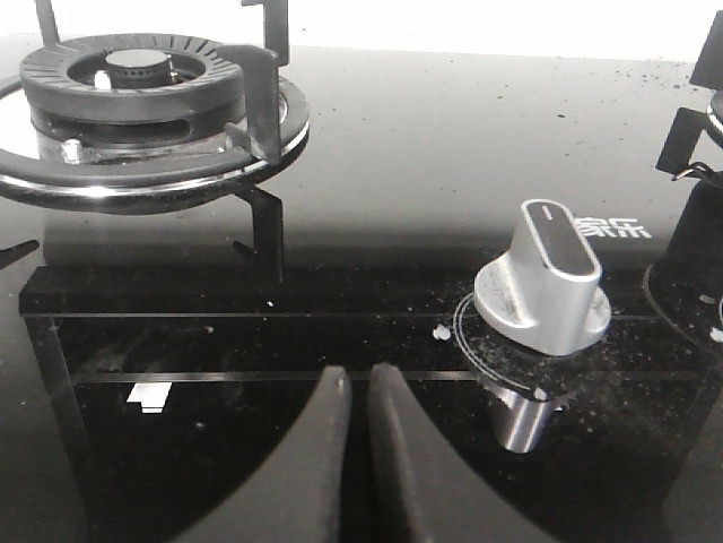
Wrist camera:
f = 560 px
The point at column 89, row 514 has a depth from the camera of 5.3 inches.
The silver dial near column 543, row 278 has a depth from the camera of 6.4 inches.
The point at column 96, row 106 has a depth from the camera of 10.7 inches.
